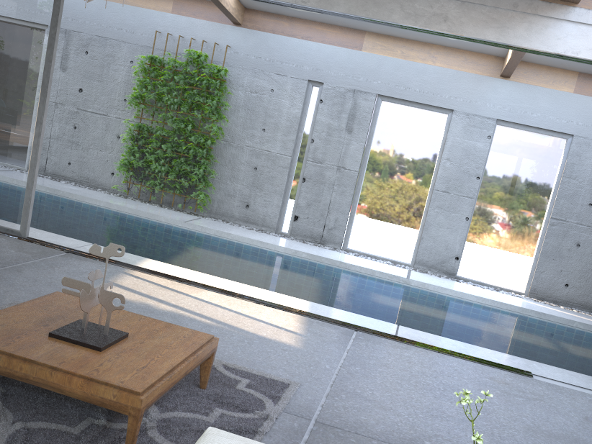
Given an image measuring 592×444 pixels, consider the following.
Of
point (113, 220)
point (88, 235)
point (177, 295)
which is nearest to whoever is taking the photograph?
point (177, 295)

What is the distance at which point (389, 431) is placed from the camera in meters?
3.84

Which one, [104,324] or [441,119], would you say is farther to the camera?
[441,119]

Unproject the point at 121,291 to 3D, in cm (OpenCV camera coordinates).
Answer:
(-150, 60, 552)

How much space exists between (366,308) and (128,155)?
530 cm

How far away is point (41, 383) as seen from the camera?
2.94 meters

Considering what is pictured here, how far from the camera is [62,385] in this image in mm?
2913

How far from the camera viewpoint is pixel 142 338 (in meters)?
3.53

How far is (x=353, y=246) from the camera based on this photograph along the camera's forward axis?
10147 mm

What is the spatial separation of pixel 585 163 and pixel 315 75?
4.23 meters

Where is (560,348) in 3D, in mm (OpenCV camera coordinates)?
(2992, 1433, 7120)

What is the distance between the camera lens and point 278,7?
9.73 m

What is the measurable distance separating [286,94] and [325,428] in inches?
282

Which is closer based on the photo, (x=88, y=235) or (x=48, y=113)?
(x=88, y=235)

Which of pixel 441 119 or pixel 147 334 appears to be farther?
pixel 441 119

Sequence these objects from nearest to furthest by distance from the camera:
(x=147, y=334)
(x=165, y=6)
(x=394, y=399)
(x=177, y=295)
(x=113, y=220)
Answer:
(x=147, y=334) → (x=394, y=399) → (x=177, y=295) → (x=113, y=220) → (x=165, y=6)

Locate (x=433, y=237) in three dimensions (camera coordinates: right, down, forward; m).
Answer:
(2.13, 0.23, 9.80)

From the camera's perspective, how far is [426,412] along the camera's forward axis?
14.0 ft

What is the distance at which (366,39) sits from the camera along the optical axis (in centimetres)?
986

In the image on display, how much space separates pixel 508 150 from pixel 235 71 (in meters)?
4.41

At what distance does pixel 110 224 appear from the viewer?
859cm

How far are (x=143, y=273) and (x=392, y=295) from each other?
3.23 m

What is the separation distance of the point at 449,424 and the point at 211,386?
5.19 feet
